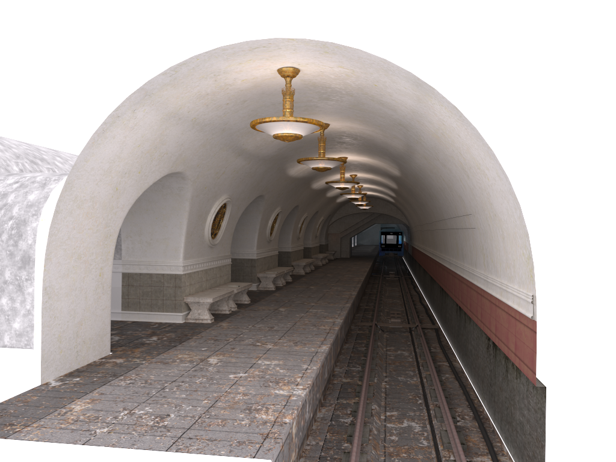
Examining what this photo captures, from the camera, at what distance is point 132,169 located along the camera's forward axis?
7.62 m

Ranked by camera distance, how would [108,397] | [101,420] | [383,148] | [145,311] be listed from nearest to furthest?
1. [101,420]
2. [108,397]
3. [145,311]
4. [383,148]

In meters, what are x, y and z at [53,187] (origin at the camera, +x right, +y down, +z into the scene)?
(-4.13, -0.70, 8.65)

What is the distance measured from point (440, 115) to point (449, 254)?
7495 mm

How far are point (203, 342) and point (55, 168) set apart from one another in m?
6.08

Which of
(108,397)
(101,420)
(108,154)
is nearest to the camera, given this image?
(101,420)

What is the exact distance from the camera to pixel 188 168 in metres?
9.34

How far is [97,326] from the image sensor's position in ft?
24.8

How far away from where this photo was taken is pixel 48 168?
11793 mm

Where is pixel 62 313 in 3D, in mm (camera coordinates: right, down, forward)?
(-3109, 1049, 6766)

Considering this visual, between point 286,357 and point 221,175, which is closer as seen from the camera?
point 286,357

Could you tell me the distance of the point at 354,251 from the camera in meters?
47.8

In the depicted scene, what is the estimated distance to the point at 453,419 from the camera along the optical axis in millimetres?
8074

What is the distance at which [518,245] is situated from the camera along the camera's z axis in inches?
239

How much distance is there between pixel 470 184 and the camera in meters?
7.69

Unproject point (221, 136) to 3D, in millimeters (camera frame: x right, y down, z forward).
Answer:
(-1506, -1642, 9243)

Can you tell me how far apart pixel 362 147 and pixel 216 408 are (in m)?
8.82

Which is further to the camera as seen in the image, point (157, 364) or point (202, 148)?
point (202, 148)

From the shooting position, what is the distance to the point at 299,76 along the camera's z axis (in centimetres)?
738

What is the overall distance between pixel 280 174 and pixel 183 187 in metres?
5.20

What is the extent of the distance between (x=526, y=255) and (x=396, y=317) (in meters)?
11.5

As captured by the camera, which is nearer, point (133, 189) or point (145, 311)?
point (133, 189)

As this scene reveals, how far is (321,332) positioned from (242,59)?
17.3 ft
